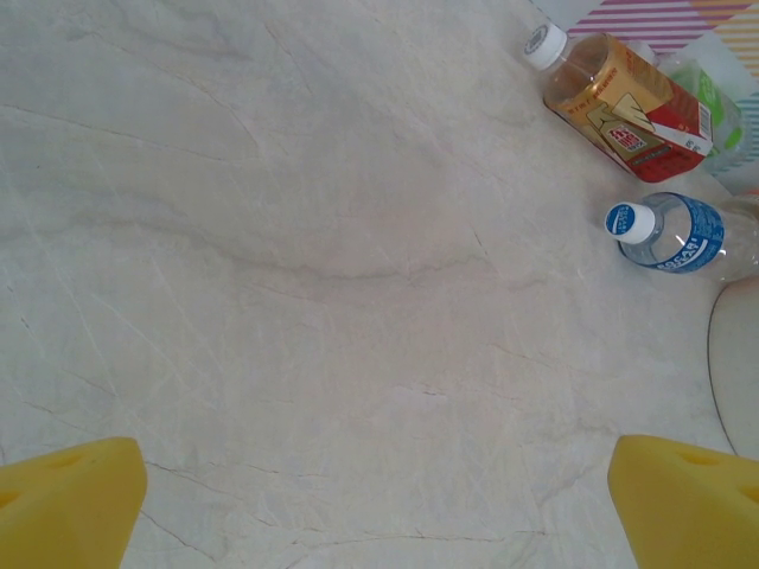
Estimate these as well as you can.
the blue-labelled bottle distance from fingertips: 36 cm
